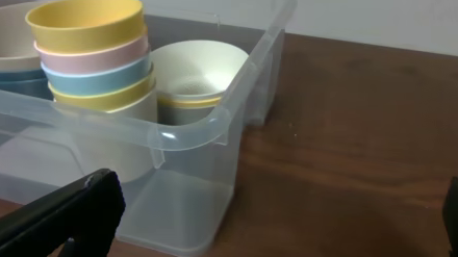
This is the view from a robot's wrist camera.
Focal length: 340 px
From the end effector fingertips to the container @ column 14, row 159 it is 0.23 m.
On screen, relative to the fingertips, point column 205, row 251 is lower.
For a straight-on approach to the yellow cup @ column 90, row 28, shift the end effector 0.12 m left and 0.01 m up.
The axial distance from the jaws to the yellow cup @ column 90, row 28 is 0.13 m.
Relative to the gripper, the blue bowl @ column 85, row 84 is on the left.
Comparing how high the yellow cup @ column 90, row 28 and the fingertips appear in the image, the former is higher.
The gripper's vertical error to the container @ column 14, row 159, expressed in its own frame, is 0.08 m down.
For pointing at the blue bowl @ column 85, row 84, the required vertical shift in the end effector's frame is down.
